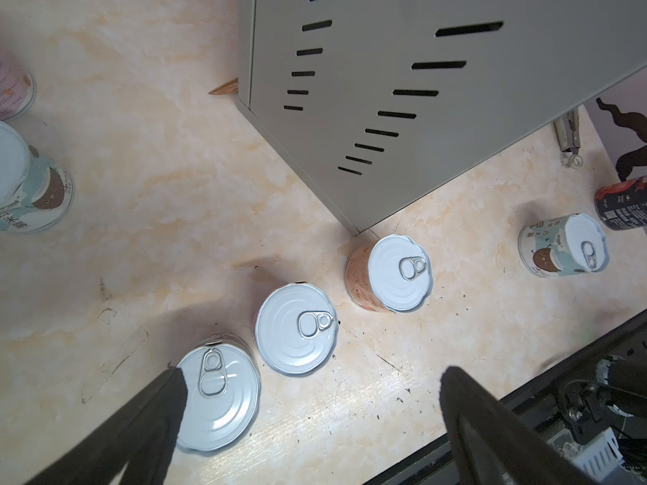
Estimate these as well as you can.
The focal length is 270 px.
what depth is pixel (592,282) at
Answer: 0.447 metres.
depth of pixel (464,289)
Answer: 0.372 metres.
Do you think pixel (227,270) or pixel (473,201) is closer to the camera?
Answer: Pixel (227,270).
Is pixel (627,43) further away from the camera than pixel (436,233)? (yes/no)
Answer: No.
